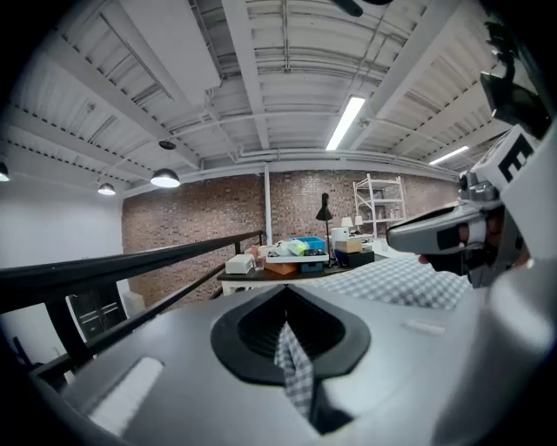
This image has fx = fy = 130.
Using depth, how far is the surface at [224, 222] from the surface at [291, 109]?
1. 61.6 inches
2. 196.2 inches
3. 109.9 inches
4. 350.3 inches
3. 109.9 inches
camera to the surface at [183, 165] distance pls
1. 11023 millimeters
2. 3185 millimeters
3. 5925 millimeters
2. 3185 millimeters
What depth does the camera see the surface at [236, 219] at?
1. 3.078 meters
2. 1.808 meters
1. 3.078 meters
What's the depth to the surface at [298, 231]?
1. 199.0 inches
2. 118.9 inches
2. 118.9 inches
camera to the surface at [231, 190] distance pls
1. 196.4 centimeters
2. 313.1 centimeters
2. 313.1 centimeters
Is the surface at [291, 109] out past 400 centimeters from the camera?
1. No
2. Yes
1. No
